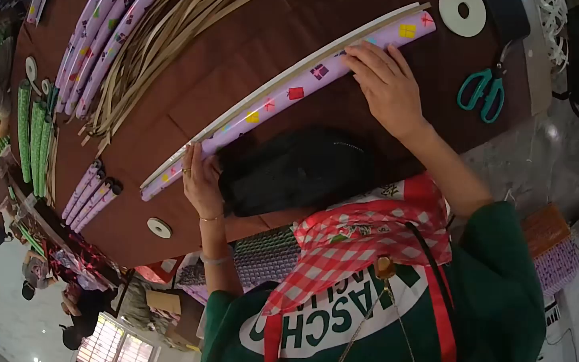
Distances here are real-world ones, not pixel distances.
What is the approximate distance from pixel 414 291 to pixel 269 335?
154mm

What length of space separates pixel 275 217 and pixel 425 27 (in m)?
0.468

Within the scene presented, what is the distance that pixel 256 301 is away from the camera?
12.21 inches

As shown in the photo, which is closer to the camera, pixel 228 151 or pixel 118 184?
pixel 228 151

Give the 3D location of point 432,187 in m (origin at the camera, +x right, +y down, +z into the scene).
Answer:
(0.274, 0.015, 0.413)

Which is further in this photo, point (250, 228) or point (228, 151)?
point (250, 228)

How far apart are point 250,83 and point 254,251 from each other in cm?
97.7

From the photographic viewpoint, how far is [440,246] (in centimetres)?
22.2

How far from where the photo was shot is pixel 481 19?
215 millimetres

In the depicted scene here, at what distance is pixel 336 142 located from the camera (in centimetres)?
37.4

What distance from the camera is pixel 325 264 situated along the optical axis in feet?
0.943

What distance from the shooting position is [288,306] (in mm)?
250

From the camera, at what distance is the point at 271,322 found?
0.240 meters

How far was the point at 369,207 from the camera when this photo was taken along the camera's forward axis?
406mm

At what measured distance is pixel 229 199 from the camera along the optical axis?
1.482 feet

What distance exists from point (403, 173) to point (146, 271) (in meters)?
2.136

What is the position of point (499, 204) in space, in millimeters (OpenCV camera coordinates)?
(319, 40, 270)

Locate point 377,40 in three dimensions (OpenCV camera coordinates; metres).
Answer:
(0.118, -0.186, 0.272)

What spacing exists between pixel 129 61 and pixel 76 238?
1167 mm

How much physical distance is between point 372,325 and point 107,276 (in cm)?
239.2
